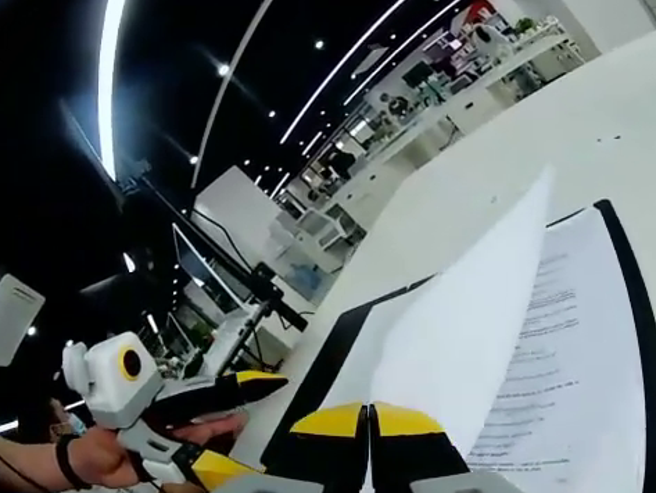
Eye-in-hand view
Input: Tell me how far it is between point (473, 152) and point (490, 432). (Unit: cm)
Output: 71.4
Input: camera to point (348, 84) longer than camera to point (533, 417)?
Output: yep
Input: Depth to point (395, 39), please. (Unit: cm)
Output: 501.6
Input: Could you figure out which of point (529, 479) and point (490, 432) is farther away?
Output: point (490, 432)
Input: Distance of point (473, 152) from camera < 51 cm?
Output: nope
Input: Guess how far point (348, 209) is from the lens. (Unit: cm)
Output: 306.7
